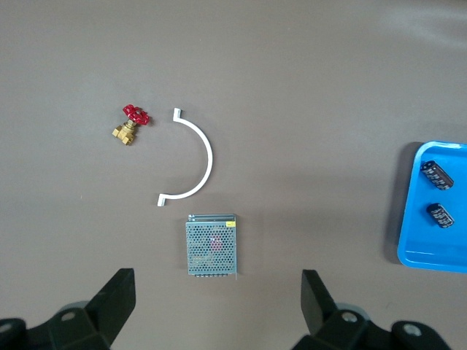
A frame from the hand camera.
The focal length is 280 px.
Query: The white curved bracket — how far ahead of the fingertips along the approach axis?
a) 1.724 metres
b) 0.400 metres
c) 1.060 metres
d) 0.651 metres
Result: b
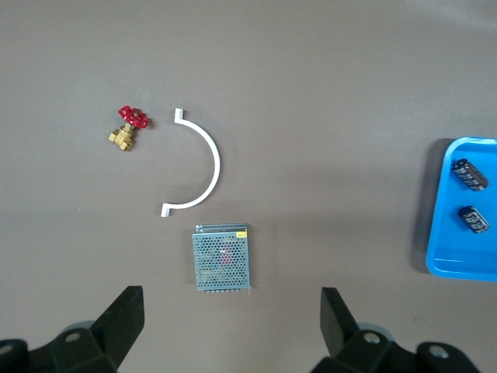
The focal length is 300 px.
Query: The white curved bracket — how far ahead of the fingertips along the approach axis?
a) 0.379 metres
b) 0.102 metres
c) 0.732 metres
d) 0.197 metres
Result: a
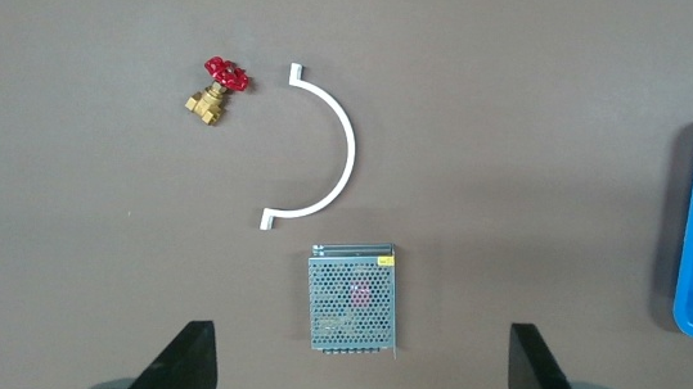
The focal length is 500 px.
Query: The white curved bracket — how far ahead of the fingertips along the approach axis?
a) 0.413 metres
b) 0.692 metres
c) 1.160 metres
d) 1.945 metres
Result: a
